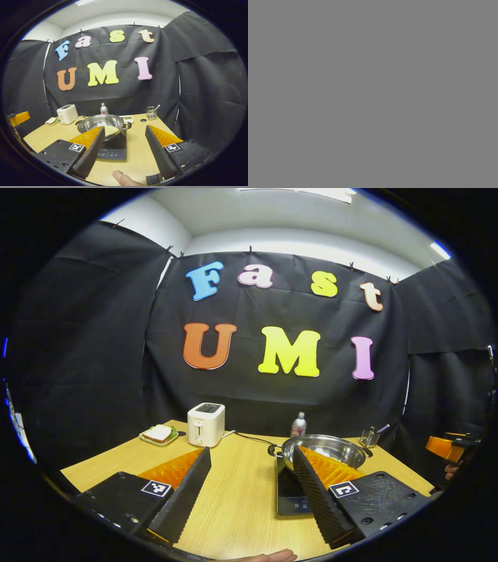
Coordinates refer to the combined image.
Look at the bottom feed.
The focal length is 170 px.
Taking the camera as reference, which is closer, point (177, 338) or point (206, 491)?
point (206, 491)

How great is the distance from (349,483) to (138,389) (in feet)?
3.414

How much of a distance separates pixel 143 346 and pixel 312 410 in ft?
3.619

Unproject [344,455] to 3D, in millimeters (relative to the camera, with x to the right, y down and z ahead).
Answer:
(300, 290, 406)

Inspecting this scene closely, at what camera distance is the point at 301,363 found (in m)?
0.890

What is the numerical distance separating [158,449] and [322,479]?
60.3 centimetres

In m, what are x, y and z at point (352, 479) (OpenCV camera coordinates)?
(0.062, 0.072, 0.067)

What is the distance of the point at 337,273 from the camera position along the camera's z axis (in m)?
0.882

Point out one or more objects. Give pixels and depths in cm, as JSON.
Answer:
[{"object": "counter", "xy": [242, 494], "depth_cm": 31.3}, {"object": "bottle", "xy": [298, 425], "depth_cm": 59.7}, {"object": "sandwich", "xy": [158, 435], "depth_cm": 54.1}, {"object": "toaster", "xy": [206, 424], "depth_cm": 56.5}]

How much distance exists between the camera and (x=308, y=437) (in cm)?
49.2

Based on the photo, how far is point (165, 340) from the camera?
90.7cm

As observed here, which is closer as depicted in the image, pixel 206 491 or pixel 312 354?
pixel 206 491

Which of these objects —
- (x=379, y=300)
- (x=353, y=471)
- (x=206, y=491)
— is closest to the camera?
(x=353, y=471)

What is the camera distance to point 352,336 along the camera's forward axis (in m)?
0.858

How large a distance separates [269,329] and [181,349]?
1.729 ft

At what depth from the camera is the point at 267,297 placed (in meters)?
0.904

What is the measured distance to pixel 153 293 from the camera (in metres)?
0.851

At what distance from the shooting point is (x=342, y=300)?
0.887 meters
